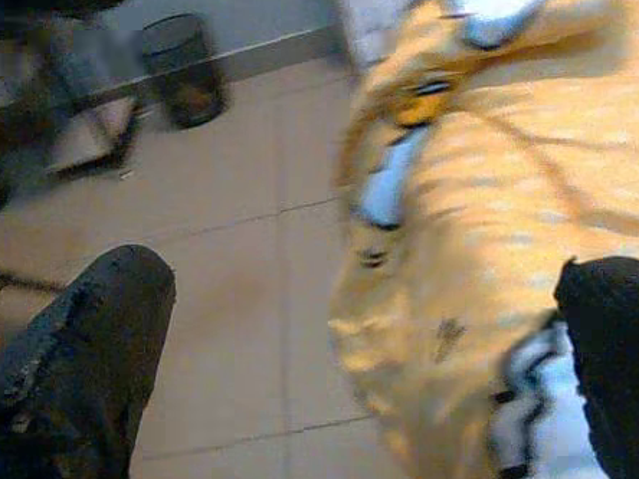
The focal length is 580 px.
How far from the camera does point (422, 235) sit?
0.350 metres

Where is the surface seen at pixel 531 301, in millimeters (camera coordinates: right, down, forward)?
(97, 28, 264)

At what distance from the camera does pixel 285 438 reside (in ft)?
3.011

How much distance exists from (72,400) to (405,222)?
1.077ft

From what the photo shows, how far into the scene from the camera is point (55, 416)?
63 mm

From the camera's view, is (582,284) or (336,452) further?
(336,452)

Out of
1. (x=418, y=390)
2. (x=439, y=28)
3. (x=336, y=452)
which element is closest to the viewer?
(x=418, y=390)

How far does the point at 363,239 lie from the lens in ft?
1.478

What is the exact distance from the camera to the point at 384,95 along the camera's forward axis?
441 mm

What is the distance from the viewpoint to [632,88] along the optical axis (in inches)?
13.21

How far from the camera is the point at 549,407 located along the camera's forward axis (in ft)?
0.748

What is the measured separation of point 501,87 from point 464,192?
9.5cm

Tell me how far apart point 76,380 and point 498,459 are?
0.217 metres

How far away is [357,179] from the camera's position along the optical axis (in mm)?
466

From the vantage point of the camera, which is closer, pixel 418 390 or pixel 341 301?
pixel 418 390

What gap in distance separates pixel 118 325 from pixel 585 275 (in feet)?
0.239

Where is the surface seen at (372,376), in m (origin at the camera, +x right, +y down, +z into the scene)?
(0.039, 0.102, 0.434)

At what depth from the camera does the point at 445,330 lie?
11.62 inches

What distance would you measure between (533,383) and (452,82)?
0.812ft

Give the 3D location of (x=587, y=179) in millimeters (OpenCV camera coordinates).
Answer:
(141, -32, 302)

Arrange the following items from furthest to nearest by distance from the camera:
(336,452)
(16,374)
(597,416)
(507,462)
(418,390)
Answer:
(336,452), (418,390), (507,462), (597,416), (16,374)

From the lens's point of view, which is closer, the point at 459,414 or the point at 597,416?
the point at 597,416

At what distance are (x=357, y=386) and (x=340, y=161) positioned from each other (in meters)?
0.192
